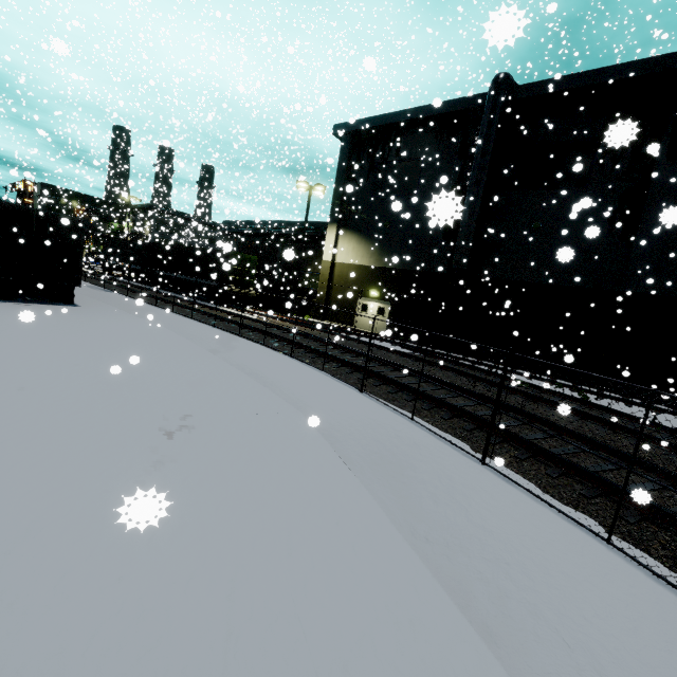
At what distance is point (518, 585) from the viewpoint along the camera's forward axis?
3.50 m

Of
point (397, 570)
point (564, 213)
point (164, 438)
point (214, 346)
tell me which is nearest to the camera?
point (397, 570)

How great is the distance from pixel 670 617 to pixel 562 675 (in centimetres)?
166

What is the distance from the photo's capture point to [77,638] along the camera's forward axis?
2.15m

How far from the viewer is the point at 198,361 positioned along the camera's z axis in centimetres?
918

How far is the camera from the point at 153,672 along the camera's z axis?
2.05m

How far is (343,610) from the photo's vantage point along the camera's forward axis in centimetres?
265

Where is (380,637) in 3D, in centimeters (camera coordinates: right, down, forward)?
(31, 220, 249)

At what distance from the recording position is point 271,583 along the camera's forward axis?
2787 millimetres

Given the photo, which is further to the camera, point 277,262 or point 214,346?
point 277,262

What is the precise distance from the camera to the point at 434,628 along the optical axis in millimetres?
2631

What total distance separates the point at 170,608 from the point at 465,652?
218cm

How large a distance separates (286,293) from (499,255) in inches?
712

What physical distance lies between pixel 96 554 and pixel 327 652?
6.54 feet

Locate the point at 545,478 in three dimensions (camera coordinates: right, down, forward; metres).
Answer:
(3.59, 2.44, 5.88)

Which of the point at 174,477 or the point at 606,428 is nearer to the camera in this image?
the point at 174,477

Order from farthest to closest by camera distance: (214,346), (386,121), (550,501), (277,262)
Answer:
(277,262) → (386,121) → (214,346) → (550,501)

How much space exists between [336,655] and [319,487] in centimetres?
195

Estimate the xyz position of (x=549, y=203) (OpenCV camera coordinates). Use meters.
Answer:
(11.92, -7.62, 19.12)

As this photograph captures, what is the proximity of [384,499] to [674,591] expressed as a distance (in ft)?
10.9

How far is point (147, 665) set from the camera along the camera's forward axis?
6.84ft

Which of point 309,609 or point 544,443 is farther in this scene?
point 544,443

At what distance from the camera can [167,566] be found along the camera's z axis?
2.78 meters
